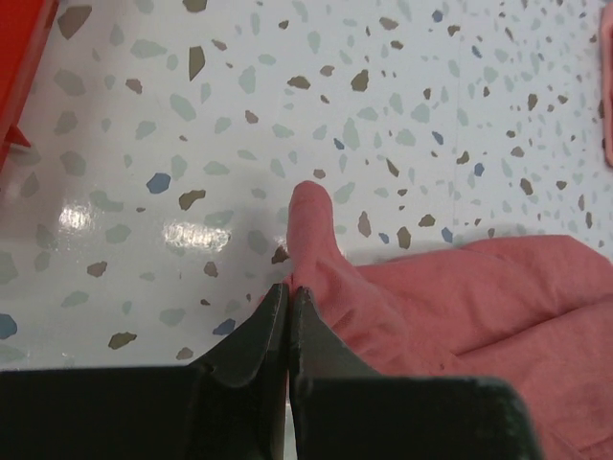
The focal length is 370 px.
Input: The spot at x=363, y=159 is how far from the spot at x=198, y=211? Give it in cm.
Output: about 14.0 centimetres
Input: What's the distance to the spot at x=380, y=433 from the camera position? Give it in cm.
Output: about 3.0 centimetres
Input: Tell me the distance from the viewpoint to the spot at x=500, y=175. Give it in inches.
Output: about 14.9 inches
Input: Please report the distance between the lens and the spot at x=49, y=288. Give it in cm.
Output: about 20.9 centimetres
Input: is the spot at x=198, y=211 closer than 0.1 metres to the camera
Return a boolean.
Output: false
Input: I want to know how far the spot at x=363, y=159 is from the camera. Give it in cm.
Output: about 30.9 centimetres
